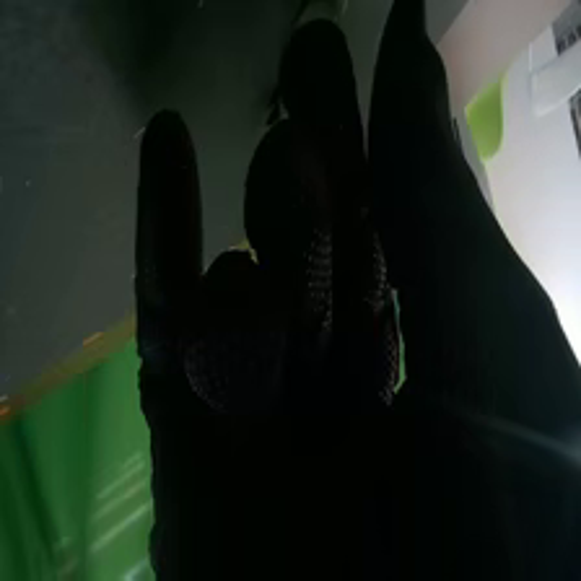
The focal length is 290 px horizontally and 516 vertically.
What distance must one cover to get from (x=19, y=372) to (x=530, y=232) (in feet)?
11.592

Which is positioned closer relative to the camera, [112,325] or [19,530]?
[112,325]

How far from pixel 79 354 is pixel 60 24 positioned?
315mm

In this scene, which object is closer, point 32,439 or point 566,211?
point 32,439

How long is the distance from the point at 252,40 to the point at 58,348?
0.866ft

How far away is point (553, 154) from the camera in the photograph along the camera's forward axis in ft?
8.643

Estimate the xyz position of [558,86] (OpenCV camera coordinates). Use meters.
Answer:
(1.824, -0.781, 2.001)

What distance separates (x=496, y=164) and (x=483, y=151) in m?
0.185

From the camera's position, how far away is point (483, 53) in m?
0.280

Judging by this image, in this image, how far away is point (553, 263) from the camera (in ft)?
9.008

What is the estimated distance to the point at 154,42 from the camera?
0.086 m

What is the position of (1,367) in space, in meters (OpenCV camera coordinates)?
(-0.221, 0.033, 0.221)

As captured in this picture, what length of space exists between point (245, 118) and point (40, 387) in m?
0.349

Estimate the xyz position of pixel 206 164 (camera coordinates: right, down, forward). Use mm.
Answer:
(-46, -37, 155)

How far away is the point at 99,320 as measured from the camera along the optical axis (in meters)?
0.264

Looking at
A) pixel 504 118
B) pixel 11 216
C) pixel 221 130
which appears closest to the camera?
pixel 11 216

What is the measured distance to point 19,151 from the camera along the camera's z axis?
0.089 metres

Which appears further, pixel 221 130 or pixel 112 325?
pixel 112 325

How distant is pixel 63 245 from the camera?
0.140m

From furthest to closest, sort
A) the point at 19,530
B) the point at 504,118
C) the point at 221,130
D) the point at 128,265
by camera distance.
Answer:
1. the point at 504,118
2. the point at 19,530
3. the point at 128,265
4. the point at 221,130

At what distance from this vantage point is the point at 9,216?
107 mm

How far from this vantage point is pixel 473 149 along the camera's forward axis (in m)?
2.661
